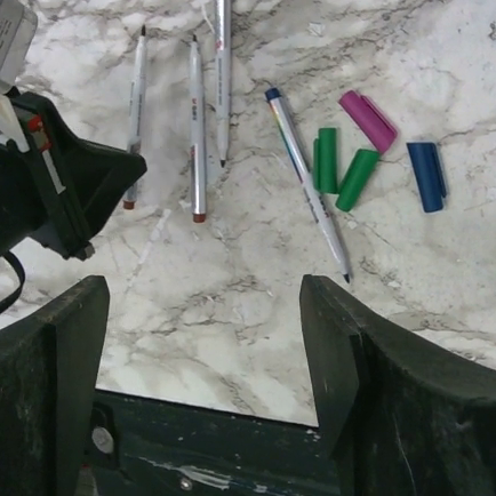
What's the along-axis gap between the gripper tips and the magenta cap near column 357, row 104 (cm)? Looks like 15.8 centimeters.
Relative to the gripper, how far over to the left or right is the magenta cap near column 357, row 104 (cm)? 8.5 centimeters to the right or so.
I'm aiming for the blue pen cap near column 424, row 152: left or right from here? Right.
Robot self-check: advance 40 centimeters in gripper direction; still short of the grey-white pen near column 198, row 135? No
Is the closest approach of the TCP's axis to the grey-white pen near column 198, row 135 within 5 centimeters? No
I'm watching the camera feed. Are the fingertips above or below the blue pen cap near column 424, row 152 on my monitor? The fingertips appear below the blue pen cap near column 424, row 152 in the picture.
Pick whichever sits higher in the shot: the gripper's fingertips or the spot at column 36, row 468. In the shot, the gripper's fingertips appear higher than the spot at column 36, row 468.
